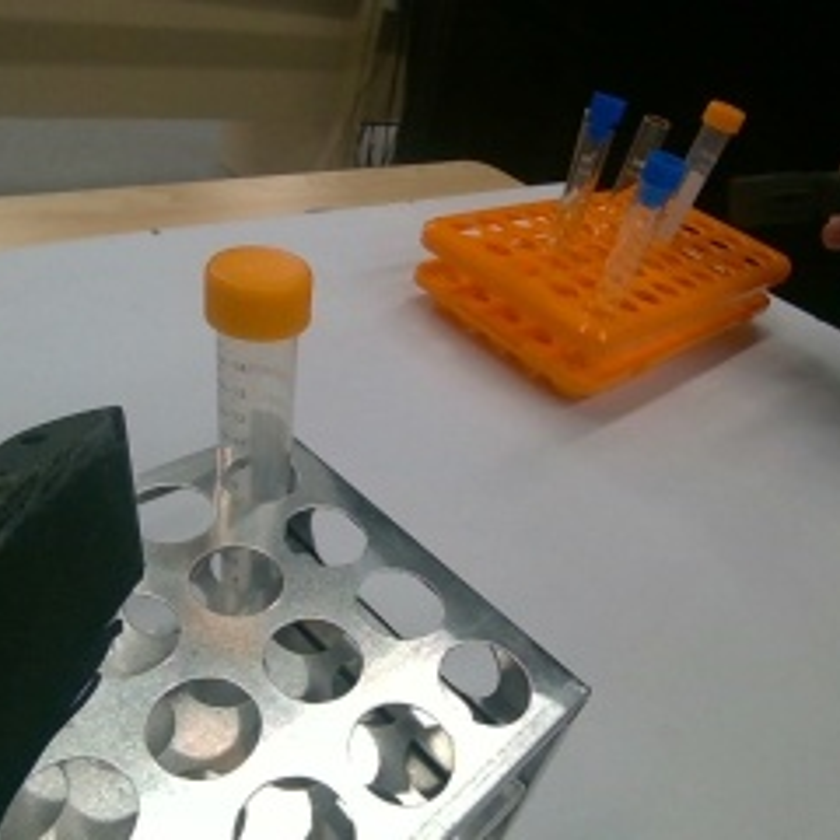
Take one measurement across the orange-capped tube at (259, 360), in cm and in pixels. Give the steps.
True span: about 5.5 cm
Edges: (259, 246), (259, 498)
Span in pixels = 498 - 246 = 252 px
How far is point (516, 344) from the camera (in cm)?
38.2
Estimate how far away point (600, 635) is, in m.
0.267
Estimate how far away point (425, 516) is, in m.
0.294
